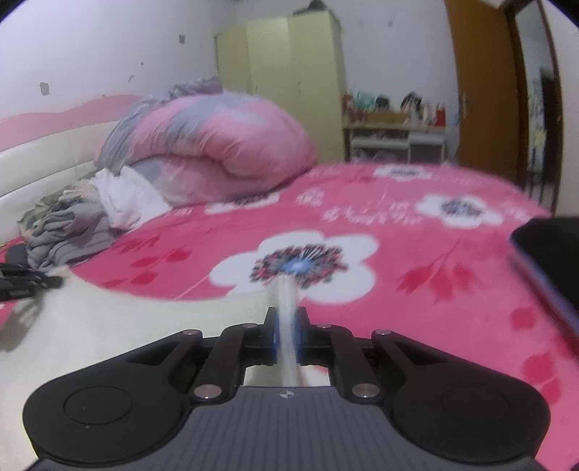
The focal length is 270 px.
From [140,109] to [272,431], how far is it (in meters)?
1.161

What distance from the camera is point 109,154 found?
817mm

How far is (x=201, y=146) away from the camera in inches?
27.22

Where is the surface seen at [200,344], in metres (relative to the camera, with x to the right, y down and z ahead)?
(-0.030, 0.033, 0.086)

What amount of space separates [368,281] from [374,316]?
7.4 cm

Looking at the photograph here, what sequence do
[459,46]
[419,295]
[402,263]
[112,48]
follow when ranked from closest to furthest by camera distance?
[419,295] < [402,263] < [112,48] < [459,46]

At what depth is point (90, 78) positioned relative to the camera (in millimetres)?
977

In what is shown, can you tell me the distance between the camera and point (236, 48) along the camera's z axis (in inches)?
71.52

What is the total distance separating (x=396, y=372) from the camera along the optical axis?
0.066 meters

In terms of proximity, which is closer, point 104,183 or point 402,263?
point 402,263

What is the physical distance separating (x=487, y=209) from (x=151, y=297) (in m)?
0.755

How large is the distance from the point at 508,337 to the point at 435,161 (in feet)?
6.458

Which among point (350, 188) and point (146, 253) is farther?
point (350, 188)

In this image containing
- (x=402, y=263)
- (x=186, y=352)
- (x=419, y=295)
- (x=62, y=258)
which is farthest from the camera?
(x=62, y=258)

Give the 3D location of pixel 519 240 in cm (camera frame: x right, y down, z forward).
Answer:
(34.6, -1.4, 29.2)

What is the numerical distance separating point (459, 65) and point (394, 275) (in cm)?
209.1

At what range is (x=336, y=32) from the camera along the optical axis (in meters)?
1.684

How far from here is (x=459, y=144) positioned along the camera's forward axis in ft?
5.486

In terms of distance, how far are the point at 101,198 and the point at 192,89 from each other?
2.104 feet

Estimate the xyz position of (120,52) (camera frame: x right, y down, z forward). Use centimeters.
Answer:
(-104.0, -122.4, 109.8)

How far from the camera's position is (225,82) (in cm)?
199.2

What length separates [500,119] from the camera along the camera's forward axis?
1.503 metres

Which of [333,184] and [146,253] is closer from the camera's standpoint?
[146,253]
